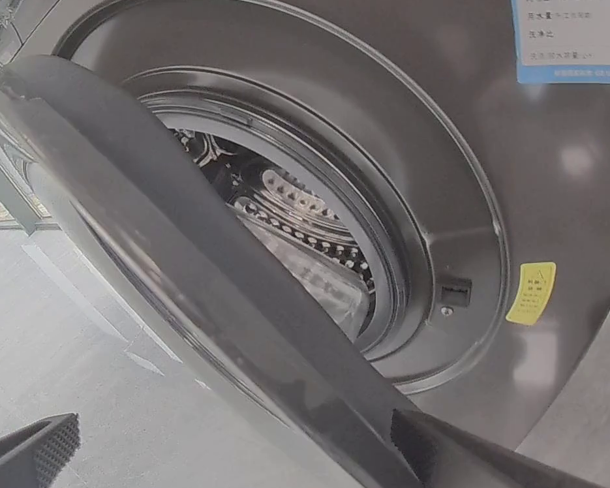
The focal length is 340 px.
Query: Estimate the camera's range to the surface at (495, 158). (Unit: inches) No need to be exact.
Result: 6
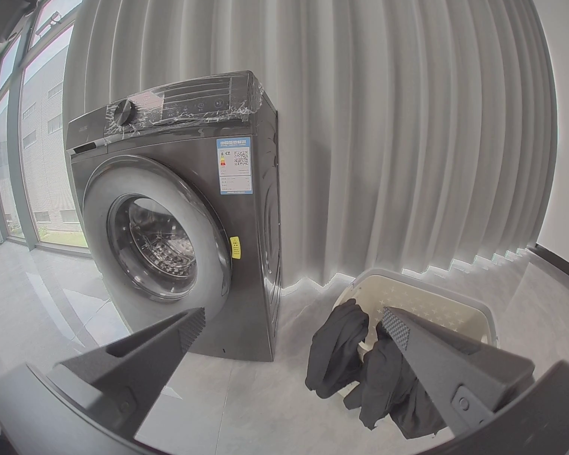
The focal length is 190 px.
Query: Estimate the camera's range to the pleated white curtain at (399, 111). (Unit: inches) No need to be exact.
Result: 27
